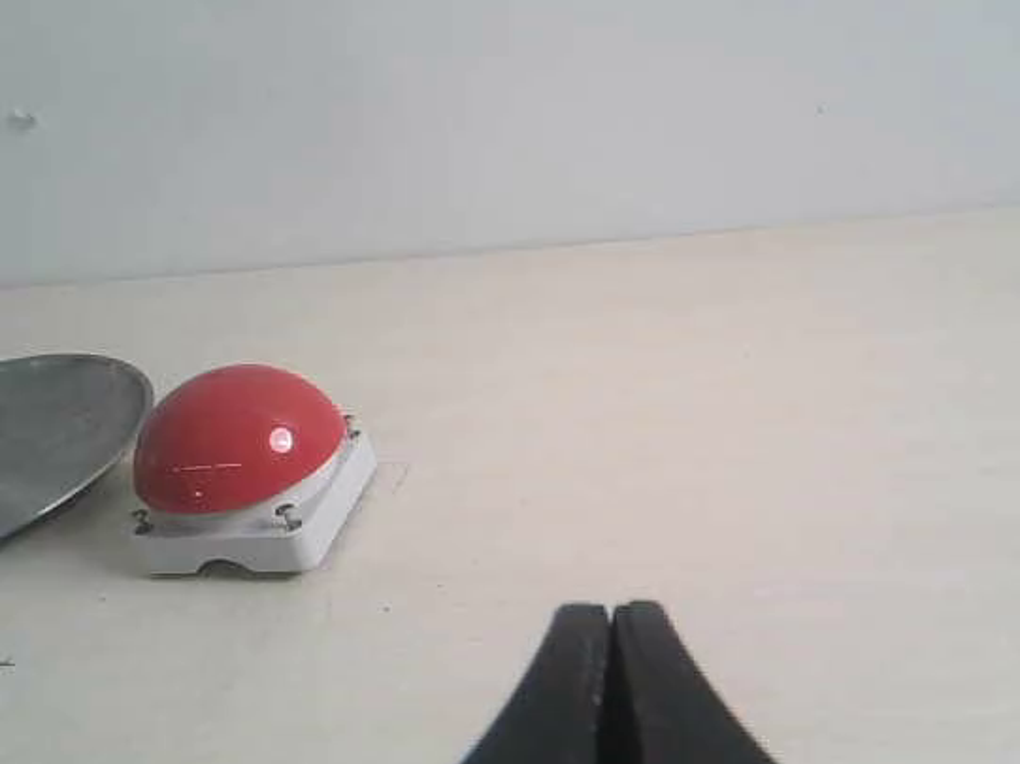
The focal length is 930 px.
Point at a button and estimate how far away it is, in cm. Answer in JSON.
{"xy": [242, 451], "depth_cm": 38.9}
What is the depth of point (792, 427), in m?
0.460
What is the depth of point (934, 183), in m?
0.637
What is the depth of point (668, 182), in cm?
64.4
